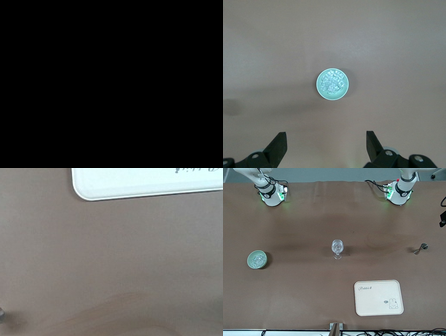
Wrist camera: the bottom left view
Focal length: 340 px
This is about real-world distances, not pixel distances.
distance between the point at column 81, row 281 and the point at column 219, row 234 ... 27 centimeters
3D distance between the point at column 201, row 254 and the point at column 186, row 285 ... 6 centimeters
measured depth of the point at column 25, row 311 ... 62 centimeters
distance the point at column 221, row 299 to the point at column 25, row 311 ... 38 centimeters
the point at column 201, row 254 camera depth ... 68 centimeters
the point at column 186, row 285 z-depth ... 67 centimeters
